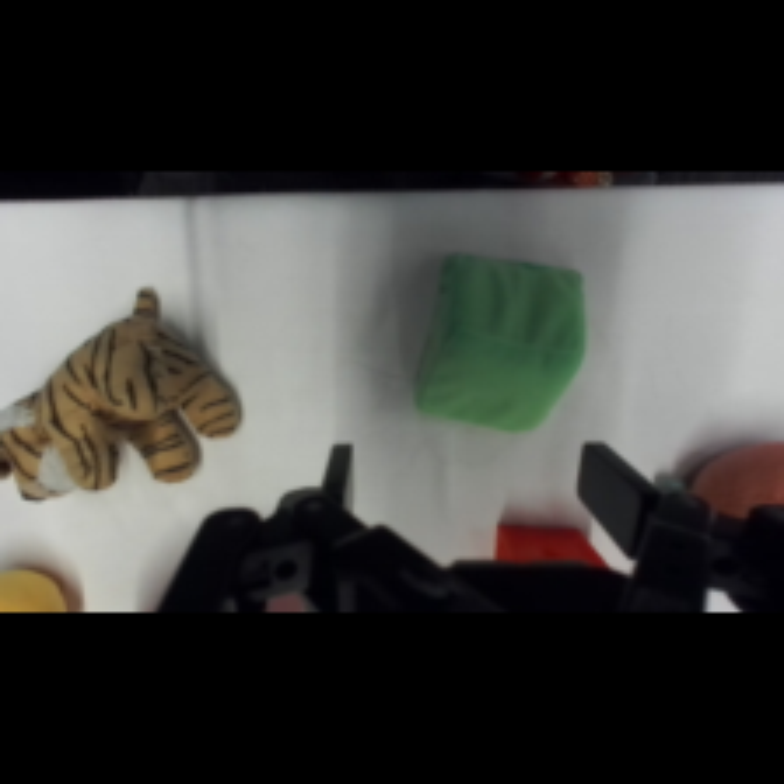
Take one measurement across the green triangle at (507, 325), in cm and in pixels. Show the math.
Real size ≈ 9.1 cm
Endpoints: (488, 423), (519, 265)
Apparent size = √((519 - 488)² + (423 - 265)²) = 161 px
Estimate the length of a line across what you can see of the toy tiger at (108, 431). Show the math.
Real size ≈ 12.1 cm
Endpoints: (30, 500), (196, 355)
Apparent size = √((196 - 30)² + (500 - 355)²) = 220 px
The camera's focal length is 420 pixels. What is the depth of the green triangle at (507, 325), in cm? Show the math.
Depth = focal length × real size / apparent size = 420 × 9.1 / 161 = 23.7 cm
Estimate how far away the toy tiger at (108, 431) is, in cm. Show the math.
Depth = focal length × real size / apparent size = 420 × 12.1 / 220 = 23.1 cm
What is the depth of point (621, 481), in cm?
12.3
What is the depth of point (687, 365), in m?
0.260
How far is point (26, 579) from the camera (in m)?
0.284
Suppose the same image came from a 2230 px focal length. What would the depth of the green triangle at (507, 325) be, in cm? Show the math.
Depth = focal length × real size / apparent size = 2230 × 9.1 / 161 = 126.0 cm
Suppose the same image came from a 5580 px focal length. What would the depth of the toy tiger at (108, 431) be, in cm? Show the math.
Depth = focal length × real size / apparent size = 5580 × 12.1 / 220 = 306.9 cm
